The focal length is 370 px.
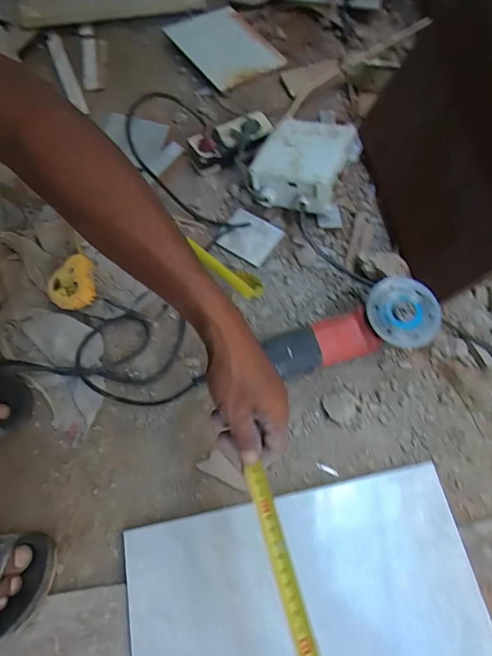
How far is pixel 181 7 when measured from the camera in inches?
33.23

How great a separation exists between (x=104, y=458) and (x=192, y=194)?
465 millimetres

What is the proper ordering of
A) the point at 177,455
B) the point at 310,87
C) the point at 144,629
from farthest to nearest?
the point at 310,87, the point at 177,455, the point at 144,629

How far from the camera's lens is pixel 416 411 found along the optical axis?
0.537 metres

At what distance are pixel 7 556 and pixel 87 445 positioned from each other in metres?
0.142

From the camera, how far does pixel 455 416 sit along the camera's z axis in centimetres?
53.3

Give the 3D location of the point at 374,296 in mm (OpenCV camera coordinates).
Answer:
(176, -43, 512)

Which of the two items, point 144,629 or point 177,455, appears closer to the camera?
point 144,629

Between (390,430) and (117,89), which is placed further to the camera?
(117,89)

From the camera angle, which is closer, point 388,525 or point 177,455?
point 388,525

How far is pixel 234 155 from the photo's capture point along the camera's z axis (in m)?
0.667

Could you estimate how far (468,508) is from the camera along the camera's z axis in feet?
1.597

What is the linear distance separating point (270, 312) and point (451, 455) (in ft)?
1.058

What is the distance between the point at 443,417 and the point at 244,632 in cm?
37.1

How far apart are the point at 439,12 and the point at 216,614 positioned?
87.8 centimetres

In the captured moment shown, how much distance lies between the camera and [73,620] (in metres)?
0.425

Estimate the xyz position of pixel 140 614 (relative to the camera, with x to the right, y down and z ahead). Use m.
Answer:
(-0.118, 0.322, 0.421)

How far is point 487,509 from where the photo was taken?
19.18 inches

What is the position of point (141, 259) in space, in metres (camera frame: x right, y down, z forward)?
(-0.081, -0.053, 0.290)

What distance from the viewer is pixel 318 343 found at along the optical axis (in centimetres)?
50.9

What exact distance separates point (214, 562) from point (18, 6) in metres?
1.119

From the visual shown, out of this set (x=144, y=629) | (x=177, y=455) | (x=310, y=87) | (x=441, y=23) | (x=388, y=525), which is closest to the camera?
(x=144, y=629)

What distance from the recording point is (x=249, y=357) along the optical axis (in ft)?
1.000
